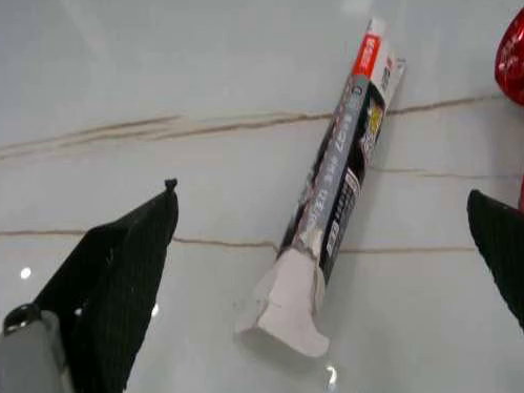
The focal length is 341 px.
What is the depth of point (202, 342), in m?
0.185
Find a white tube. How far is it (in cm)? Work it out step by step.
Position in the image: (333, 176)
Edges: (281, 344), (391, 50)
Span in the image = sqrt((391 - 281)^2 + (344 - 50)^2) = 314 px
Real span: about 18.7 cm
Depth = focal length * real span / span in the image = 341 * 18.7 / 314 = 20.3 cm
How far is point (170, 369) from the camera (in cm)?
18.0
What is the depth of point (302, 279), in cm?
17.3
